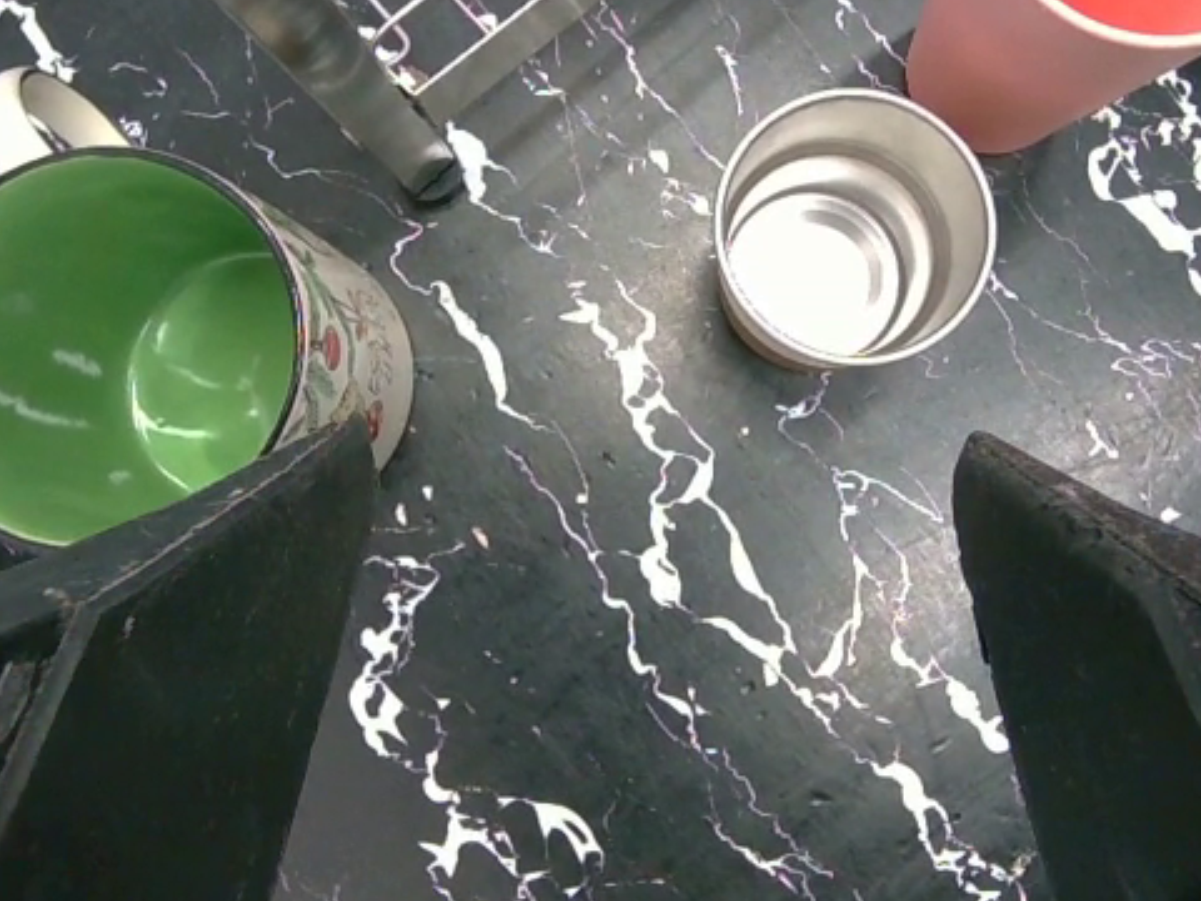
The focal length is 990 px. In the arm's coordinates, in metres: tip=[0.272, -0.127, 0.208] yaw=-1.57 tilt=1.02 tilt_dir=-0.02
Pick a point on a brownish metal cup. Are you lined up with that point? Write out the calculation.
Brownish metal cup: at (856, 229)
Going straight down, the gripper lands at: (649, 466)
Gap right in the image ~ 0.074 m
Gap up in the image ~ 0.084 m
Image right, in the arm's axes = (cos(yaw), sin(yaw)) = (cos(-1.57), sin(-1.57)) = (0.001, -1.000)
Image up, in the arm's axes = (-sin(yaw), cos(yaw)) = (1.000, 0.001)
Move = gap right * image right + gap up * image up = 0.074 * (0.001, -1.000) + 0.084 * (1.000, 0.001) = (0.084, -0.074) m
Goal = tip + move = (0.272, -0.127) + (0.084, -0.074) = (0.356, -0.201) m
Length of the move = sqrt(0.084**2 + (-0.074)**2) = 0.112 m
Lined up (within 0.02 m)? 0.112 >= 0.02, so no
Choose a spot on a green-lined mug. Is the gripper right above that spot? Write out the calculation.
Green-lined mug: at (126, 349)
Going straight down, the gripper lands at: (649, 466)
Gap right in the image ~ -0.174 m
Gap up in the image ~ 0.038 m
Image right, in the arm's axes = (cos(yaw), sin(yaw)) = (cos(-1.57), sin(-1.57)) = (0.001, -1.000)
Image up, in the arm's axes = (-sin(yaw), cos(yaw)) = (1.000, 0.001)
Move = gap right * image right + gap up * image up = -0.174 * (0.001, -1.000) + 0.038 * (1.000, 0.001) = (0.038, 0.174) m
Goal = tip + move = (0.272, -0.127) + (0.038, 0.174) = (0.310, 0.047) m
Length of the move = sqrt(0.038**2 + 0.174**2) = 0.178 m
Lined up (within 0.02 m)? 0.178 >= 0.02, so no
